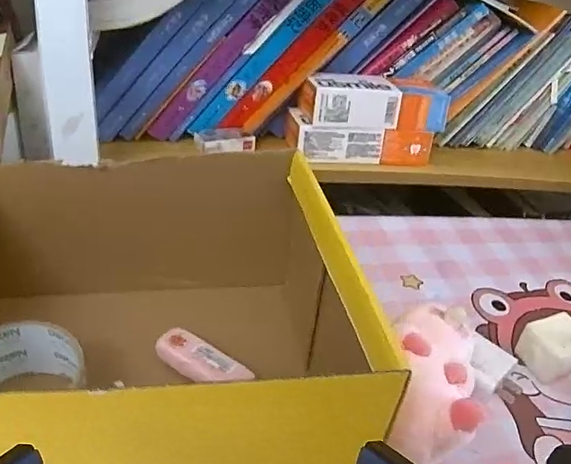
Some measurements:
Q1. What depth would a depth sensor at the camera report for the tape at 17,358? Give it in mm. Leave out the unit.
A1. 332

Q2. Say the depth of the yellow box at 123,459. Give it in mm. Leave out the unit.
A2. 222

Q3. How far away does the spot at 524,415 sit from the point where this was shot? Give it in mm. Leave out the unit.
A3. 366

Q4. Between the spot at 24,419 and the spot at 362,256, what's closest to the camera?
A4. spot at 24,419

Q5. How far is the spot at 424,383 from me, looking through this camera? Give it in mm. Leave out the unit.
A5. 295

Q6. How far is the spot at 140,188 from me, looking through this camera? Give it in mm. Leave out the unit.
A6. 385

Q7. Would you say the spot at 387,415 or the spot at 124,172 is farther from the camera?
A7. spot at 124,172

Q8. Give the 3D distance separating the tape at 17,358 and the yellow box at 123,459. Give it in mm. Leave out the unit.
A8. 153

